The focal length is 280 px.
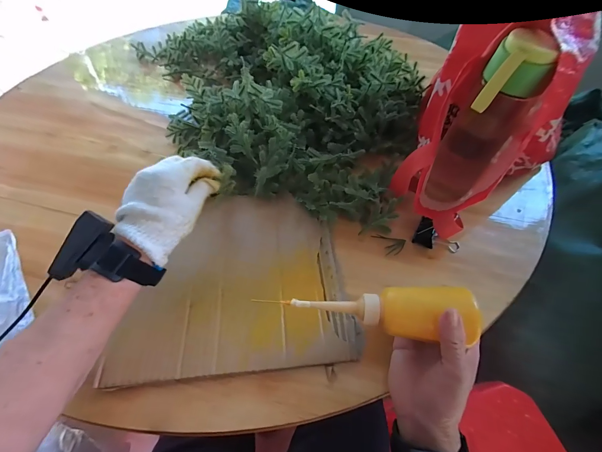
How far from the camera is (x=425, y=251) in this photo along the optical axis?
0.396m

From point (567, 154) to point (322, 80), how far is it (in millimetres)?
533

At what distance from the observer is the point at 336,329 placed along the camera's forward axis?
33.0 cm

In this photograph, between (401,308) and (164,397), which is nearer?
(401,308)

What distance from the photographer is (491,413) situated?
1.724 ft

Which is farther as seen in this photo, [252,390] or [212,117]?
[212,117]

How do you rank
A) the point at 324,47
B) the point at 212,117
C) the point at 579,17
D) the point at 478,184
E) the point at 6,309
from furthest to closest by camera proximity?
the point at 324,47 → the point at 212,117 → the point at 478,184 → the point at 6,309 → the point at 579,17

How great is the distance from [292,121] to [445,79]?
23.7 cm

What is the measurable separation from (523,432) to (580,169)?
1.683ft

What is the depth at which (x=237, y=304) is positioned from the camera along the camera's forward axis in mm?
340

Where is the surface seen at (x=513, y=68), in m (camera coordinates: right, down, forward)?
(0.213, -0.157, 0.283)

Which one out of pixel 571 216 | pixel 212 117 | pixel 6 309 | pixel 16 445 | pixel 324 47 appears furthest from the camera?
pixel 571 216

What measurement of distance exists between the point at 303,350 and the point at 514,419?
48.8 centimetres

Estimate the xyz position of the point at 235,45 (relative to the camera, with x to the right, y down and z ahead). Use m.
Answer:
(-0.152, -0.417, 0.653)

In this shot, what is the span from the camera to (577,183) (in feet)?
1.842

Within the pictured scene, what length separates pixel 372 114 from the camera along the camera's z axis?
1.633 ft

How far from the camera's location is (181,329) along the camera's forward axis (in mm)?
322

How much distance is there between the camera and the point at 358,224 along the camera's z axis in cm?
42.5

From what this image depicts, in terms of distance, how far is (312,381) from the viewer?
0.993ft

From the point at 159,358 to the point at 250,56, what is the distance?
62.6 centimetres

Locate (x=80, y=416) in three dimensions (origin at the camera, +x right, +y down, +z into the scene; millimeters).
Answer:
(-216, 187, 278)

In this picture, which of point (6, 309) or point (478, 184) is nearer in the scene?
point (6, 309)

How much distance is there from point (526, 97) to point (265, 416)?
1.420ft
